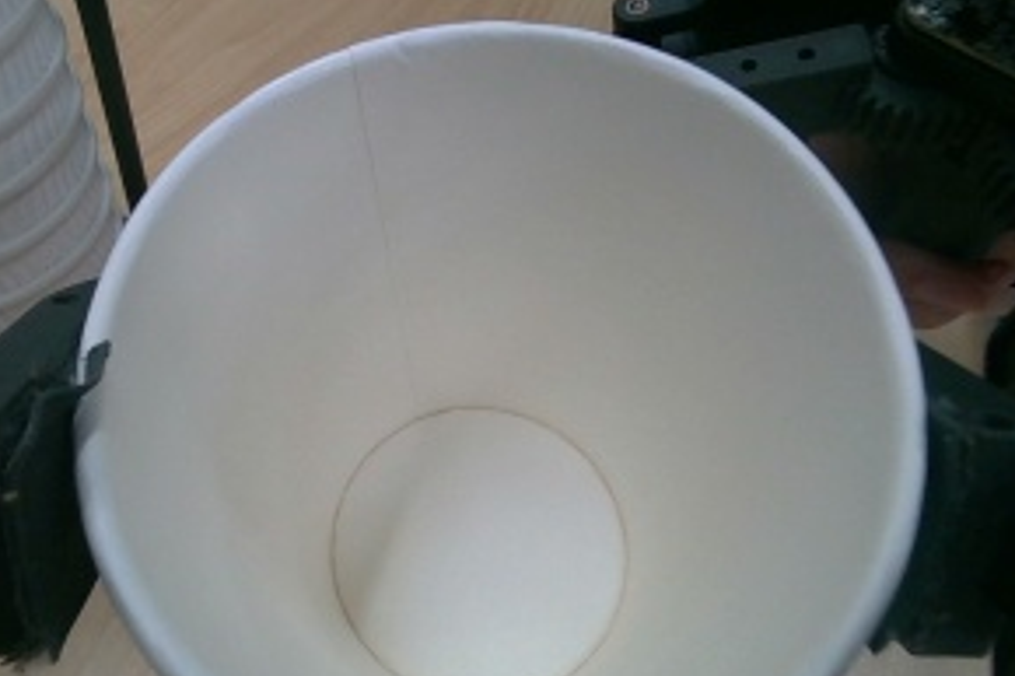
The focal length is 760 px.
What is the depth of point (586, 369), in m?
0.114
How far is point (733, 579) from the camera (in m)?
0.082
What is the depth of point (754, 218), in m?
0.083
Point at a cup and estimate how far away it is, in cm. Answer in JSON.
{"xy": [495, 348], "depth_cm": 12.2}
